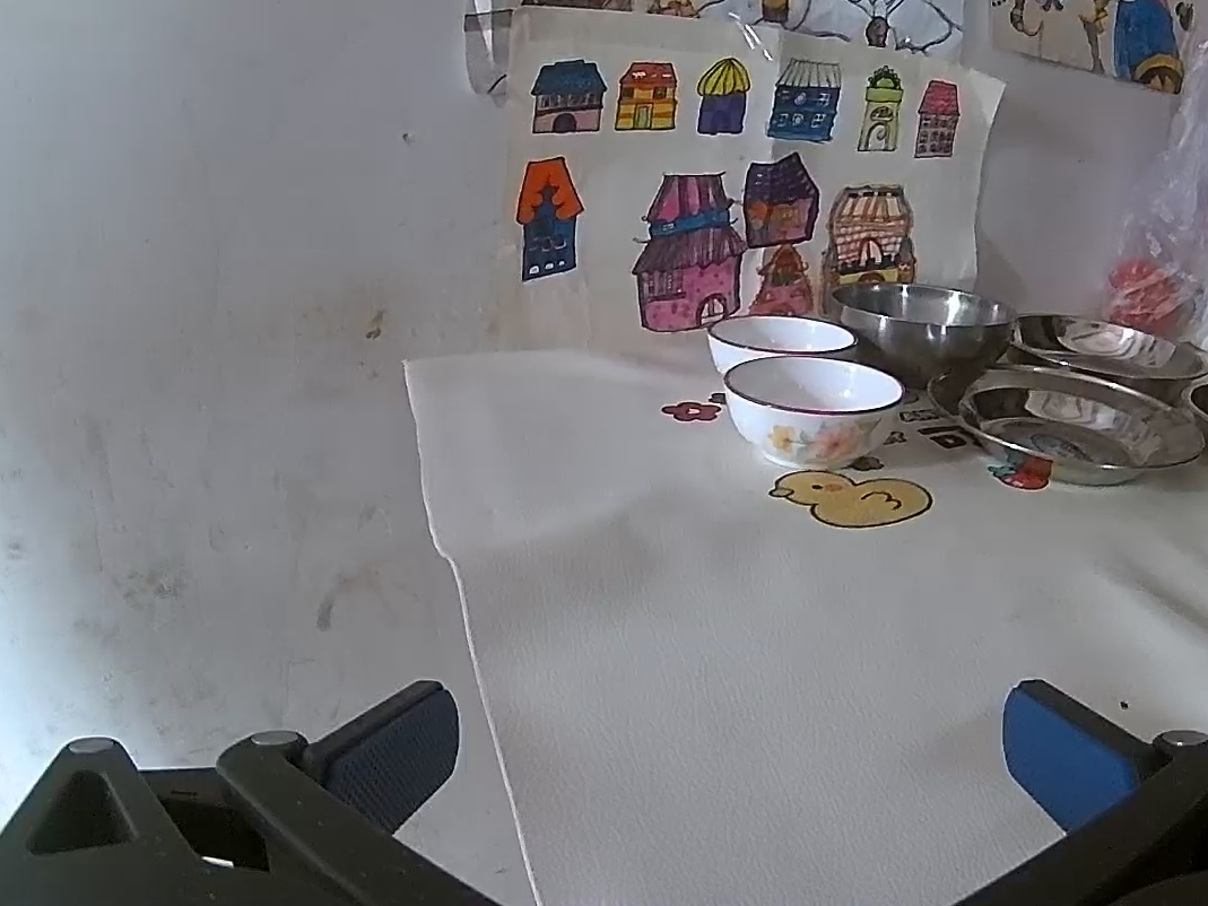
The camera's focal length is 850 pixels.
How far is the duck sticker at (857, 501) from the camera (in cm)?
38.8
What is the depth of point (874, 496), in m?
0.39
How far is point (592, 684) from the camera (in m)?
0.25
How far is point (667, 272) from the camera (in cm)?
57.9
